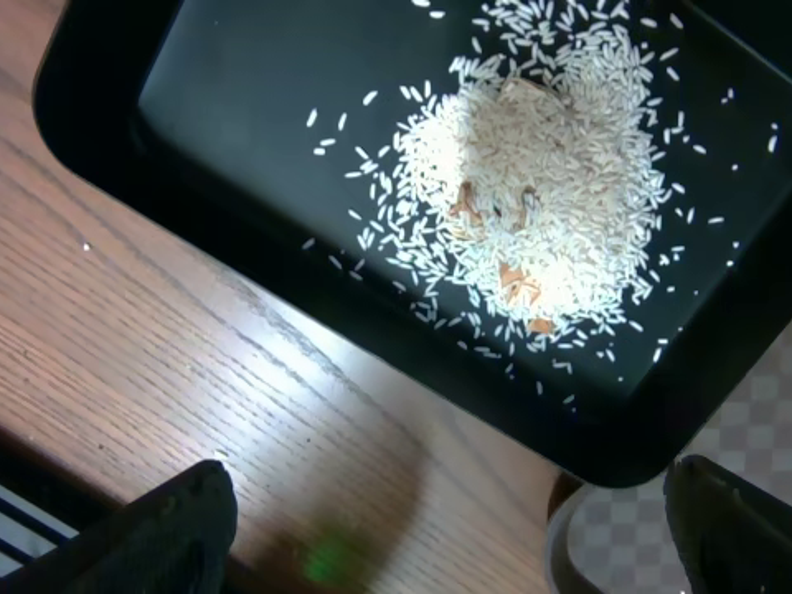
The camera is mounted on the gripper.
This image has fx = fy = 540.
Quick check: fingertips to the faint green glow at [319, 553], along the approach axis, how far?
116 millimeters forward.
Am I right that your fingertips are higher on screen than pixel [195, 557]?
Yes.
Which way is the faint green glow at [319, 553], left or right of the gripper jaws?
Left, that's it.
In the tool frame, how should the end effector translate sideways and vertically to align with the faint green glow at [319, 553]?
Move 64 millimeters left and 165 millimeters down.
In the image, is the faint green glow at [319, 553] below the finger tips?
Yes.
